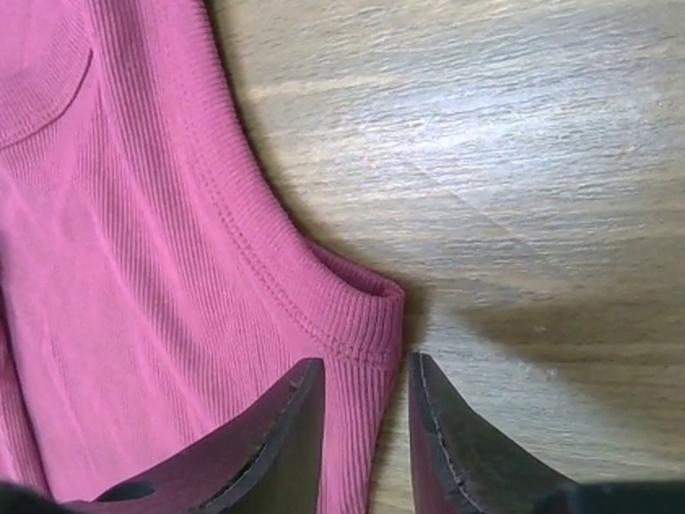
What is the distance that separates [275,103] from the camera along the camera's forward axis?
17.9 cm

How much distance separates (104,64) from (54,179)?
63 millimetres

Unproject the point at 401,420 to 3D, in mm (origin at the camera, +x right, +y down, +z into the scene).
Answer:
(17, 46, 179)

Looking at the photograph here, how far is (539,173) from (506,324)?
3.7cm

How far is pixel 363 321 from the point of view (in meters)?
0.17

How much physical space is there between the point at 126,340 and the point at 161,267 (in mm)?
44

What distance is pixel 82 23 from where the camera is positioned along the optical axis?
211 mm

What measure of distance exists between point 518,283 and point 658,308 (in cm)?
3.1

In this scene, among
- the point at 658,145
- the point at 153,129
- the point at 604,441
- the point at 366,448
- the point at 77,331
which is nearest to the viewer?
the point at 658,145

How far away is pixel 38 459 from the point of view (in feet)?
1.02

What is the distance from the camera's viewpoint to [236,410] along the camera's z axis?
8.65 inches

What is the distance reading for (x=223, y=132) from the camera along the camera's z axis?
190 mm

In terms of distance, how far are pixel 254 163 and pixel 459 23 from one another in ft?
0.24

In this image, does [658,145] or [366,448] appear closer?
[658,145]

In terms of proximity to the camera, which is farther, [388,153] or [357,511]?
[357,511]

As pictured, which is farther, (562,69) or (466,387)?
(466,387)

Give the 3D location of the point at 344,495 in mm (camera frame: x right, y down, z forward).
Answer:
(1, 71, 190)

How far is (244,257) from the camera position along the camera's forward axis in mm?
197

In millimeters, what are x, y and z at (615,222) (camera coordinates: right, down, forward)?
(57, -7, 132)

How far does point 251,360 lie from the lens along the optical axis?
0.21m

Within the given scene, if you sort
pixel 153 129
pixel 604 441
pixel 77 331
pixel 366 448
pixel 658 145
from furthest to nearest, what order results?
pixel 77 331, pixel 153 129, pixel 366 448, pixel 604 441, pixel 658 145

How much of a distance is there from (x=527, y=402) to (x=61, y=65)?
7.45 inches

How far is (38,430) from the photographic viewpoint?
0.31m
